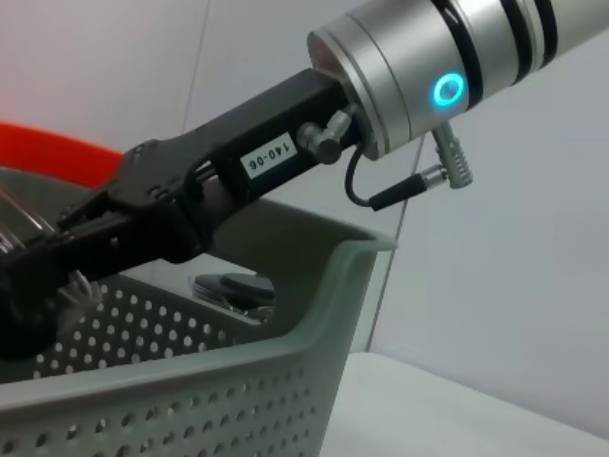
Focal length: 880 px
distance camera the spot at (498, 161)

91.8 cm

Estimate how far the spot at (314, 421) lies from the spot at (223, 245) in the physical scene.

12.1 cm

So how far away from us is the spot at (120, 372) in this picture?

23.8 cm

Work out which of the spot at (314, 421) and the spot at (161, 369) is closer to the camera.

the spot at (161, 369)

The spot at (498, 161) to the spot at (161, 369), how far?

72.0 cm

